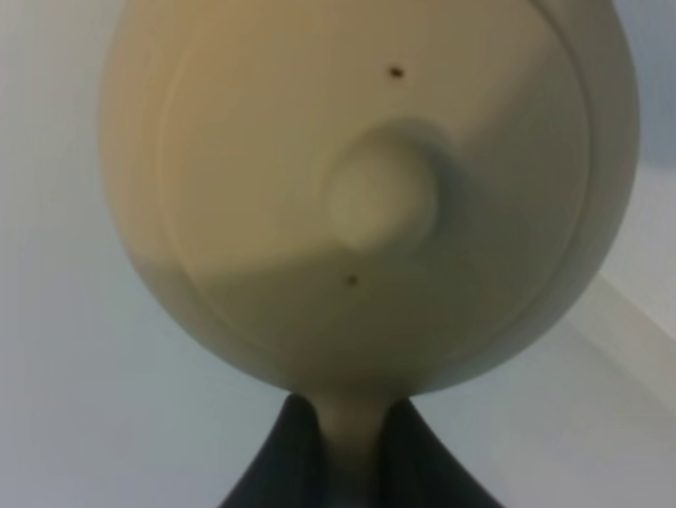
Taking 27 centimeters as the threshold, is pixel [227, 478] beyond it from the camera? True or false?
false
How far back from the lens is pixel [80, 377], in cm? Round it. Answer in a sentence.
The depth at pixel [80, 377] is 20 centimeters.
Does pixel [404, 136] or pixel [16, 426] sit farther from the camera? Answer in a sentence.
As for pixel [404, 136] and pixel [16, 426], the farther away is pixel [16, 426].
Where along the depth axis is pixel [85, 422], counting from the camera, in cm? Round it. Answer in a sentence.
The z-distance from the camera to pixel [85, 422] is 20 centimeters.
